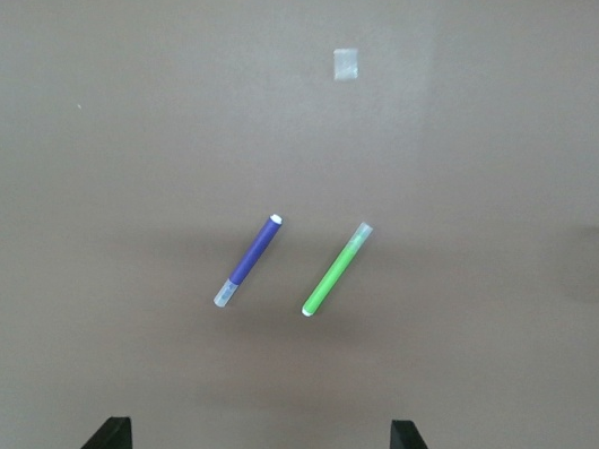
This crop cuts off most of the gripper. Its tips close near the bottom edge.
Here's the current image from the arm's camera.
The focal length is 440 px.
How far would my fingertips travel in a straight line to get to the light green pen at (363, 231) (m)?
0.374 m

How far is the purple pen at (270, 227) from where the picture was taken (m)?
0.515 m

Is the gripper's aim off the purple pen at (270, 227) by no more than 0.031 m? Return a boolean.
False

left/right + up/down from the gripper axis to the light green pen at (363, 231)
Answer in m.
Right: 0.094 m / up: 0.069 m

